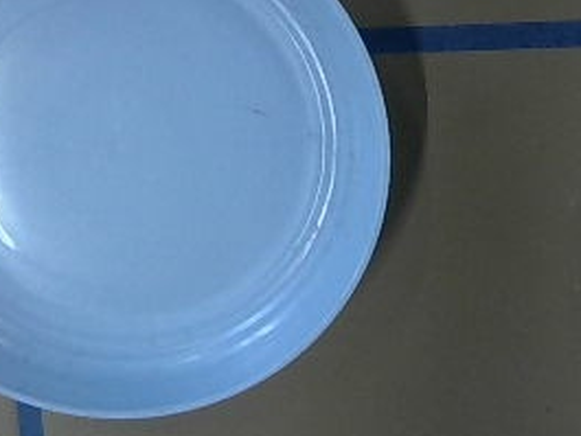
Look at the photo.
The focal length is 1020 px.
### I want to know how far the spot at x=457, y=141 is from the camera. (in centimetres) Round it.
The depth of the spot at x=457, y=141 is 39 centimetres.

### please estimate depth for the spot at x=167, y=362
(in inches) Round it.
Relative to the camera, the spot at x=167, y=362 sits at a depth of 16 inches.

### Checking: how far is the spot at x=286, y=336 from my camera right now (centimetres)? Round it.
In camera coordinates, the spot at x=286, y=336 has a depth of 40 centimetres.

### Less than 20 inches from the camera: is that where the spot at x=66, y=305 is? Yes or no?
yes

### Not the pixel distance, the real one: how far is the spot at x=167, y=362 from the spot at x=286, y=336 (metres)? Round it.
A string stretched from the spot at x=167, y=362 to the spot at x=286, y=336 would measure 0.05 metres.

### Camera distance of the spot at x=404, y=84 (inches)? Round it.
The spot at x=404, y=84 has a depth from the camera of 15 inches.

